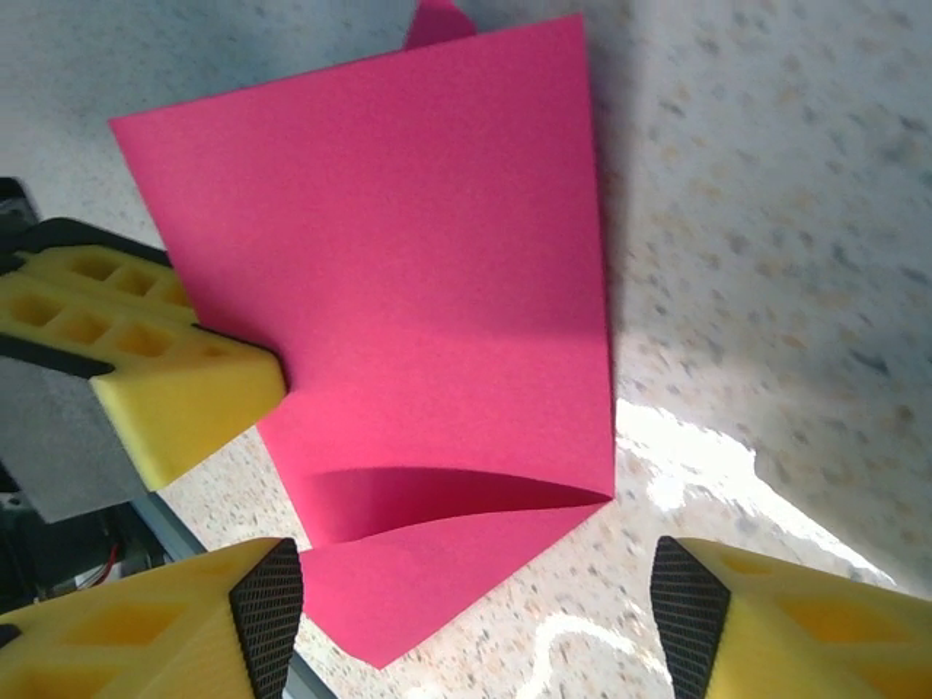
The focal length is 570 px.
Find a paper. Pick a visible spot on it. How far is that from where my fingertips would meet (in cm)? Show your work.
Where the fingertips would meet: pixel (476, 567), depth ≈ 9.3 cm
Paper: pixel (380, 219), depth ≈ 11.6 cm
Forward = object depth - fingertip depth = 11.6 - 9.3 = 2.3 cm
Right of the fingertips ≈ -1.9 cm
Down from the fingertips ≈ -6.2 cm
Total distance = sqrt(forward^2 + right^2 + down^2) = sqrt(2.3^2 + (-1.9)^2 + (-6.2)^2) = 6.9 cm
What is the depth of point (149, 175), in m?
0.118
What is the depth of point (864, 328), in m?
0.086
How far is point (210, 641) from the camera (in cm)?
6.4
